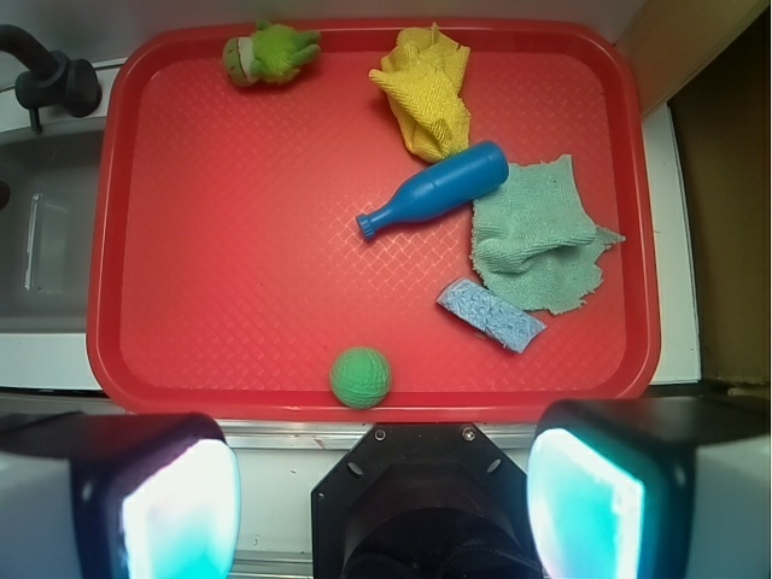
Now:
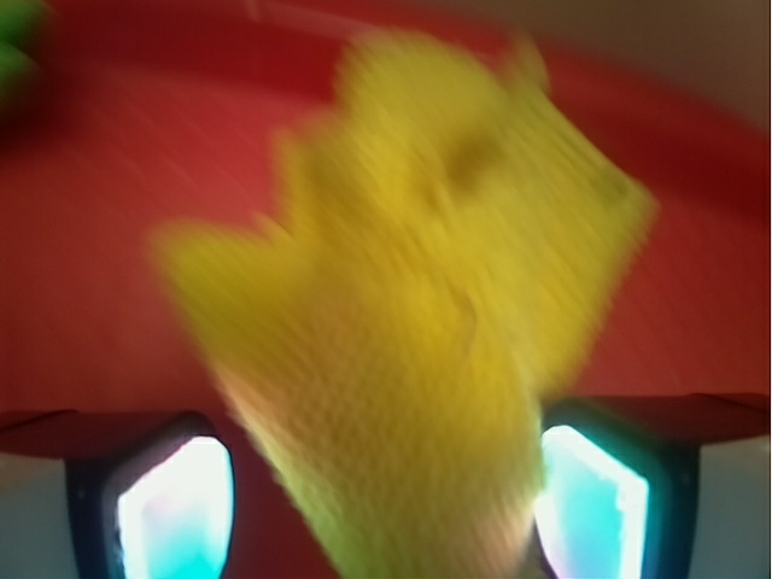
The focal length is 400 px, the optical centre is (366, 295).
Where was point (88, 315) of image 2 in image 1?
[319, 118]
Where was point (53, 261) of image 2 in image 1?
[306, 106]
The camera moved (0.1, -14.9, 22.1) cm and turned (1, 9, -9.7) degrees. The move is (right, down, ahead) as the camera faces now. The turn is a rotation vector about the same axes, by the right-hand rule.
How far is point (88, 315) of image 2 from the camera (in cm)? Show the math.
Same point in image 1: (319, 118)
Lens distortion: too large to triangulate
Estimated depth ≈ 8.8 cm
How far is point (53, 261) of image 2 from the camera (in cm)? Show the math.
Same point in image 1: (306, 106)
Lens distortion: too large to triangulate
Estimated depth ≈ 8.8 cm
